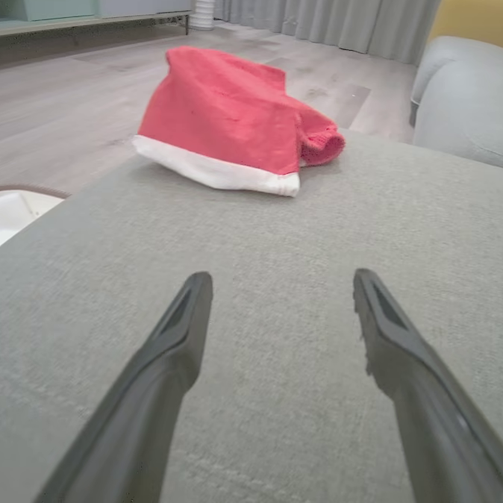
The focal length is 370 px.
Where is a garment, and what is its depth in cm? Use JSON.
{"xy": [229, 132], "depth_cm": 30.4}
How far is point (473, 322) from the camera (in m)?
0.23
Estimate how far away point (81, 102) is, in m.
1.45
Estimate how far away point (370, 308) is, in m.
0.09
